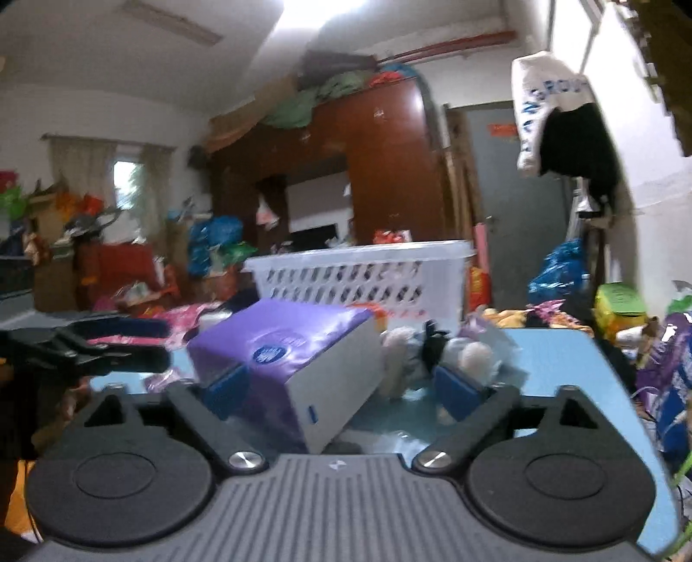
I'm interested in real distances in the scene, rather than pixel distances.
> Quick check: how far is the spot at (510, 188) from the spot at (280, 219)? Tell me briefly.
Around 2.48 m, point to point.
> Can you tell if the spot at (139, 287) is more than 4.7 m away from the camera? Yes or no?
no
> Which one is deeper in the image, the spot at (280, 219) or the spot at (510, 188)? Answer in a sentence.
The spot at (280, 219) is the more distant one.
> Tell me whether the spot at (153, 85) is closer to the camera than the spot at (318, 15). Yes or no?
no
